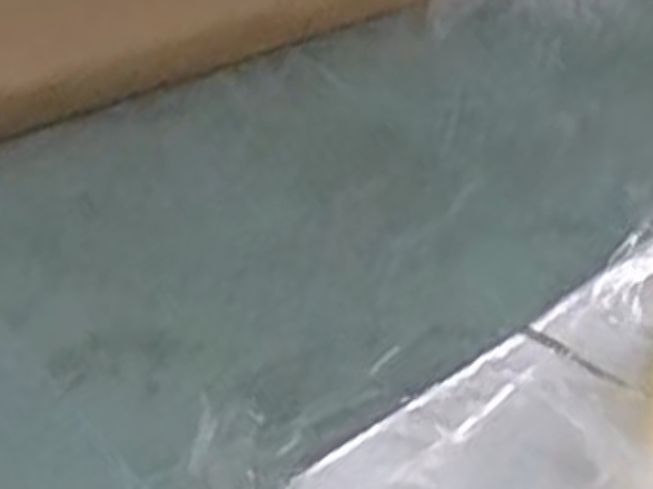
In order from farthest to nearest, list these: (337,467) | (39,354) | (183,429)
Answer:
(39,354)
(183,429)
(337,467)

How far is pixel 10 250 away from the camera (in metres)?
0.79

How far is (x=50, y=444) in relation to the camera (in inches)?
24.39

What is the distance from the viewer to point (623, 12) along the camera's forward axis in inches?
35.68

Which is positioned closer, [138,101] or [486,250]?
[486,250]

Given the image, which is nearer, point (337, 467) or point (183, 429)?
point (337, 467)

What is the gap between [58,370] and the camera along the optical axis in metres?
0.67

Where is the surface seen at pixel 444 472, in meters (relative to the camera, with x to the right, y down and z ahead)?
(0.047, 0.091, 0.536)

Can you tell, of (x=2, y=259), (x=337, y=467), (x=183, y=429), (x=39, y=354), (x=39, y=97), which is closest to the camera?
(x=337, y=467)

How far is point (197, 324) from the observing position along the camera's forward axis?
68.8cm

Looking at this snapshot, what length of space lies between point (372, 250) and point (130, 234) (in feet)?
0.48

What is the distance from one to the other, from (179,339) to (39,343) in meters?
0.08

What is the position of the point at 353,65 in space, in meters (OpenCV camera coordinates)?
(0.019, -0.128, 0.957)

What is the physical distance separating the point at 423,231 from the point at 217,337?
5.49 inches

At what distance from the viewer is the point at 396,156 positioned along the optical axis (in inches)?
32.74

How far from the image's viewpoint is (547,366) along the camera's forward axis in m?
0.59

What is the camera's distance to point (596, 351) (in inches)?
23.52

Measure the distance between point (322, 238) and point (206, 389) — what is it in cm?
15.2

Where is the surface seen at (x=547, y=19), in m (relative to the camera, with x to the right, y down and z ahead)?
(0.158, -0.161, 0.948)

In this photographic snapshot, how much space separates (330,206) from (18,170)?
0.21 m

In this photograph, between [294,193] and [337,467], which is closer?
[337,467]

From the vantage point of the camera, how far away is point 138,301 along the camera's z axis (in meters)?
0.71

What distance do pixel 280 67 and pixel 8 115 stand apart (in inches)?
7.50
